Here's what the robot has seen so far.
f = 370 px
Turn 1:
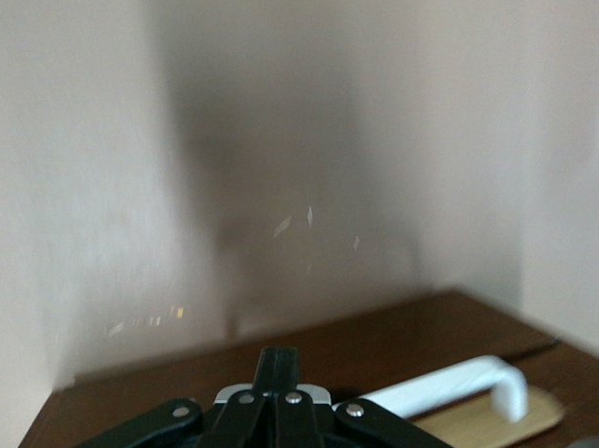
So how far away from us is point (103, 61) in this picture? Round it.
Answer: 24 cm.
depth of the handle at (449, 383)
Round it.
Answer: 18 cm.
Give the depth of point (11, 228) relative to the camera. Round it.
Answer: 24 cm.
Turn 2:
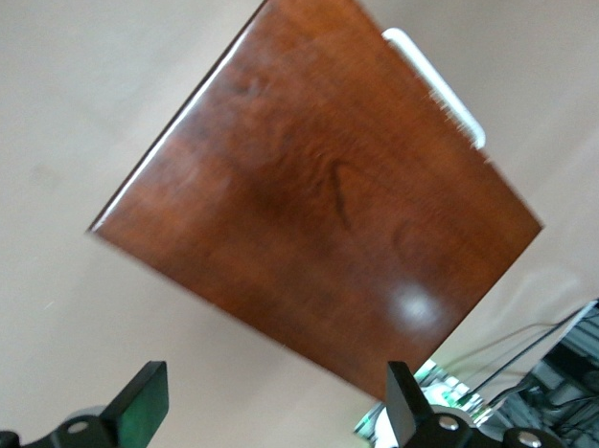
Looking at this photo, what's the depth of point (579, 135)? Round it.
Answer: 62 cm.
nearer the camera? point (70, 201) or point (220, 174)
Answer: Point (220, 174).
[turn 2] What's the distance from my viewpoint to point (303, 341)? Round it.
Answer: 35 cm.
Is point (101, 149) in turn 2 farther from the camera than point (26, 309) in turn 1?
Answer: Yep.
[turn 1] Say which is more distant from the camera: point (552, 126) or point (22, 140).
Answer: Point (552, 126).
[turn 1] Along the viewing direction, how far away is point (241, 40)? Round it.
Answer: 26 cm.
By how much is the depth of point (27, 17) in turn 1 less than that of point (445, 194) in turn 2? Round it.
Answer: 11 cm.
